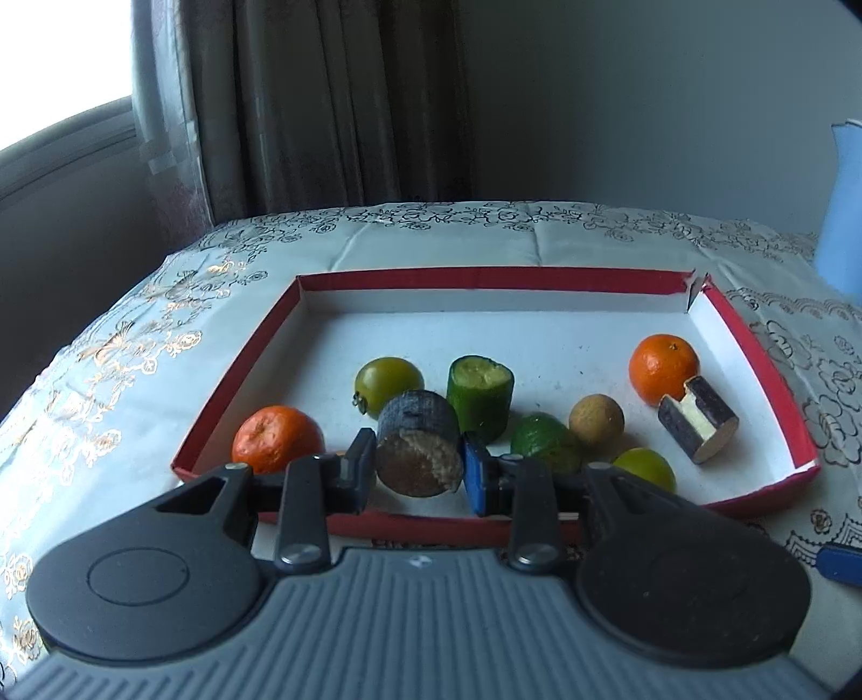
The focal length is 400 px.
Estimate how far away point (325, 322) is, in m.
0.30
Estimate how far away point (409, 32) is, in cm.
84.0
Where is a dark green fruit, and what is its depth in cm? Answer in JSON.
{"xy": [544, 441], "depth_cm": 16.2}
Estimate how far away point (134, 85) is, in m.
0.48
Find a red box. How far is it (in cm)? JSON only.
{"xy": [755, 350], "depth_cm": 18.7}
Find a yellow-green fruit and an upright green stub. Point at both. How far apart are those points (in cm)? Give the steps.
Yellow-green fruit: at (388, 379), depth ≈ 19.9 cm
Upright green stub: at (480, 396), depth ≈ 18.6 cm
Gap across the image ≈ 4.4 cm
Depth gap = 19.9 - 18.6 = 1.3 cm
Straight-line distance = √(gap across the image² + depth gap²) = √(4.4² + 1.3²) = 4.6 cm
